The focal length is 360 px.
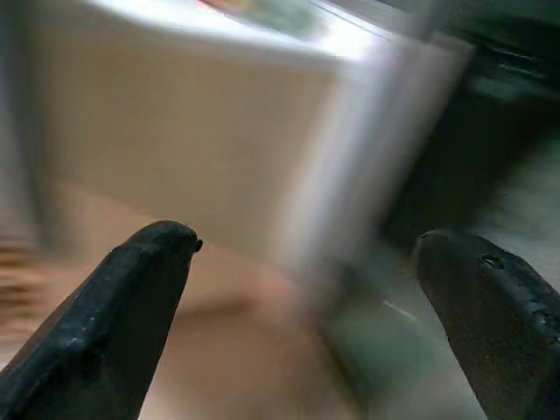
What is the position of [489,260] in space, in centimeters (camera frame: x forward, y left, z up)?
(7.5, -4.5, -1.2)

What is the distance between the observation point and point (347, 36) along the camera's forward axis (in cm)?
58.2

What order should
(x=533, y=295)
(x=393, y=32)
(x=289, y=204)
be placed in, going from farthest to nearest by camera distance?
(x=289, y=204) > (x=393, y=32) > (x=533, y=295)

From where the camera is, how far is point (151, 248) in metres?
0.075

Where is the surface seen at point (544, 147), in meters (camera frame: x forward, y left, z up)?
(0.866, -0.649, 0.143)

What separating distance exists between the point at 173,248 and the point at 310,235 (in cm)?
74.3

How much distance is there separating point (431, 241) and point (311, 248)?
2.383 ft

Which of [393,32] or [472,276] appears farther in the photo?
[393,32]

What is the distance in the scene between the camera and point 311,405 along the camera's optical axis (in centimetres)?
82.9

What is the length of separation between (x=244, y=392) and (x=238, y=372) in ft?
0.164

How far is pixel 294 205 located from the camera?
799 millimetres

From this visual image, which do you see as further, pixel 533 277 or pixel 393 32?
pixel 393 32

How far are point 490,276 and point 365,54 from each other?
1.863ft

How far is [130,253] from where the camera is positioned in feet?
0.241

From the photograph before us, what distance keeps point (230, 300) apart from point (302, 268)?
0.686 feet

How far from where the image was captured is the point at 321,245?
0.783 meters

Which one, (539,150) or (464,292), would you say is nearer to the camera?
(464,292)

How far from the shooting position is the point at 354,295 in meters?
0.935

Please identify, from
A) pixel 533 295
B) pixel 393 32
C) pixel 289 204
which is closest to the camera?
pixel 533 295

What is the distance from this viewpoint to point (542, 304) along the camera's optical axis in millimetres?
63

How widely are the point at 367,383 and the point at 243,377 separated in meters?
0.308

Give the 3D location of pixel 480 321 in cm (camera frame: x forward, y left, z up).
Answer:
(7.4, -4.2, -2.4)

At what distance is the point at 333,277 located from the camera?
852 mm
